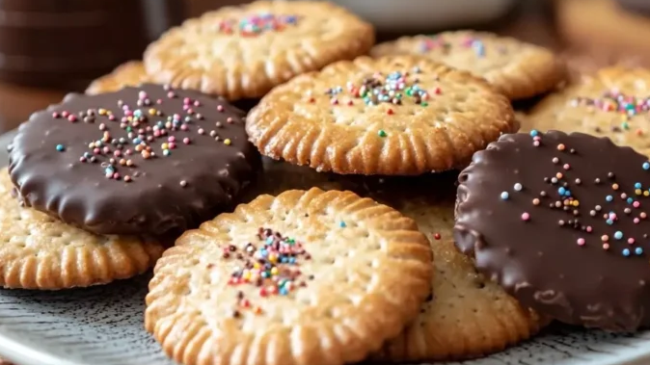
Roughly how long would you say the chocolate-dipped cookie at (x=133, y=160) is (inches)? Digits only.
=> 2.5
